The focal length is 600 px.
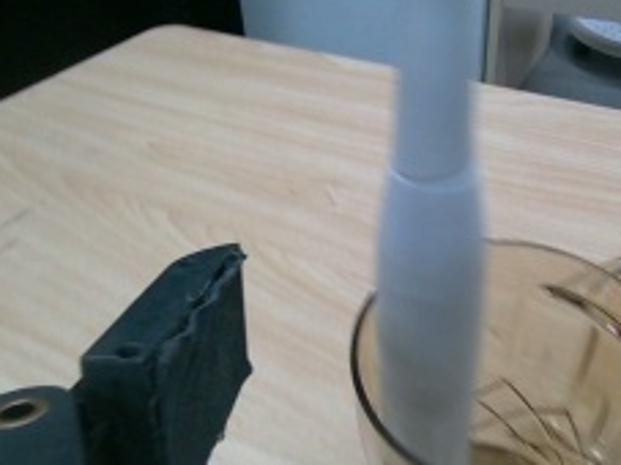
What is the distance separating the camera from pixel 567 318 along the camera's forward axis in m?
0.168

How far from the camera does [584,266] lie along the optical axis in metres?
0.157

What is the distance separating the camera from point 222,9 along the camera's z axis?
150.6 cm

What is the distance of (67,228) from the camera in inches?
14.50

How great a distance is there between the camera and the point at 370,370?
5.77 inches

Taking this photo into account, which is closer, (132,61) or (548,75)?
(132,61)

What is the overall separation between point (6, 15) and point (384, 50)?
84.1 centimetres

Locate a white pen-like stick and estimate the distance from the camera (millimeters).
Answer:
(430, 244), 123 millimeters

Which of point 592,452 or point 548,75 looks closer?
point 592,452

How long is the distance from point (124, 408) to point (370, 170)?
1.062 ft

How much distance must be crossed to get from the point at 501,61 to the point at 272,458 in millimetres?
1415

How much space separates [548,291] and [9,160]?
39.2cm

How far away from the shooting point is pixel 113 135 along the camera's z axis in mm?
450

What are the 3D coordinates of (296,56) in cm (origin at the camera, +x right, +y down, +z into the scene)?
(-1.0, -15.6, 53.5)

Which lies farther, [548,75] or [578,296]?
[548,75]

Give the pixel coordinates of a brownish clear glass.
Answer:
(507, 419)

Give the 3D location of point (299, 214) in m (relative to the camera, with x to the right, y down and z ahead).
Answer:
(-0.005, -0.010, 0.353)

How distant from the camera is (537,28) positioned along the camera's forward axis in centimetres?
166.8

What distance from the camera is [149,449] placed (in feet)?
0.228
